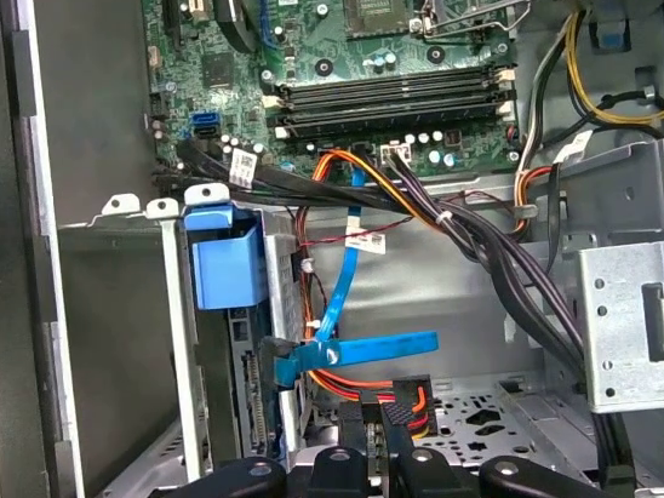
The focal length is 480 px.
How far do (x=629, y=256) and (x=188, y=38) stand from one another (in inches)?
11.61

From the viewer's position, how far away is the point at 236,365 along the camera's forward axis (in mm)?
189

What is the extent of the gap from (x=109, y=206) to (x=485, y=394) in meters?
0.260

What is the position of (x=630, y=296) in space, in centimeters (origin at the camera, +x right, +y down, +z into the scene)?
(10.8, 1.7, 17.1)

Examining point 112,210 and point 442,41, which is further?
point 442,41

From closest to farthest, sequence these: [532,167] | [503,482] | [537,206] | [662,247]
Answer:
[503,482]
[662,247]
[537,206]
[532,167]

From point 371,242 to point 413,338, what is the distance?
80mm

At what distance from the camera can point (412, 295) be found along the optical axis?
336mm

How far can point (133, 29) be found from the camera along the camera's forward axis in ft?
1.017

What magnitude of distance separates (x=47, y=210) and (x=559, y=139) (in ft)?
0.975

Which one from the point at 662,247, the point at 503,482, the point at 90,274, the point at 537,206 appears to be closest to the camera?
the point at 503,482

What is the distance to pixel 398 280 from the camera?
337 mm

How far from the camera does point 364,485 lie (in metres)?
0.101

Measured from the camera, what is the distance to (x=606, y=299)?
0.563ft

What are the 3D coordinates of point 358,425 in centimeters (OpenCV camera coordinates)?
(0.8, 5.1, 14.0)

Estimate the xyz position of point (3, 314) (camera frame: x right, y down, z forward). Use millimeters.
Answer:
(-117, 23, 172)

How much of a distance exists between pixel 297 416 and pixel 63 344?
0.305ft

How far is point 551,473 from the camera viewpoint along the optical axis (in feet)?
0.345

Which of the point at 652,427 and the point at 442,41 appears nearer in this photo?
the point at 652,427

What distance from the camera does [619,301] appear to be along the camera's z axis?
17.1cm

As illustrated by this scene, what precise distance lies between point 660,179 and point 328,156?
0.561 feet

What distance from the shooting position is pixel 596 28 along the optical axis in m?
0.315

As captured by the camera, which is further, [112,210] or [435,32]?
[435,32]
